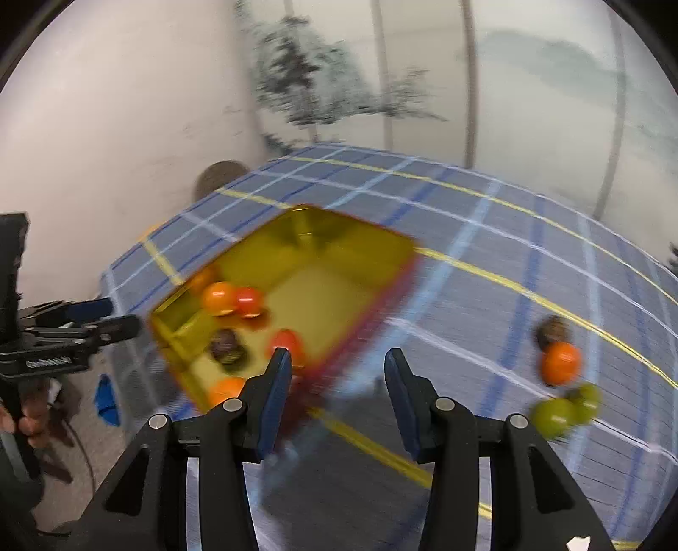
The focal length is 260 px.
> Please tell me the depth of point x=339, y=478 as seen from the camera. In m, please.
0.145 meters
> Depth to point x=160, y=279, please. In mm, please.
334 millimeters
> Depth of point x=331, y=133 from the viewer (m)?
1.253 meters
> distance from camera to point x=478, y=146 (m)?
0.676 meters
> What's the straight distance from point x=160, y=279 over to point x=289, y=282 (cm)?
22.3 centimeters
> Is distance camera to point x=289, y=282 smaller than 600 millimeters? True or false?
True
